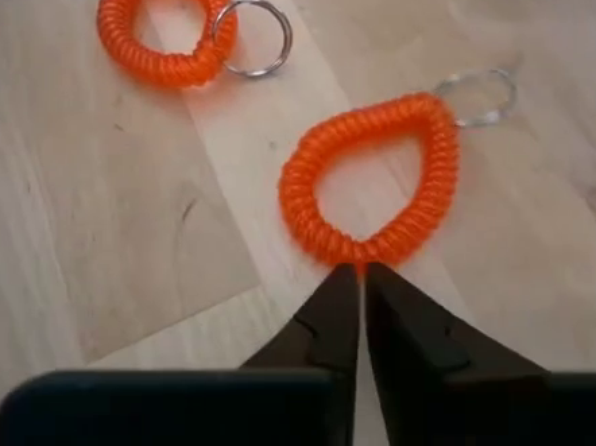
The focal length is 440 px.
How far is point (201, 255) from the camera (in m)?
0.120
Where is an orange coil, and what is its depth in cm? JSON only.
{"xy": [162, 69], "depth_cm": 12.9}
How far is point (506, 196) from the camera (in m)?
0.128
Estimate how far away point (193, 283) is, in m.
0.117
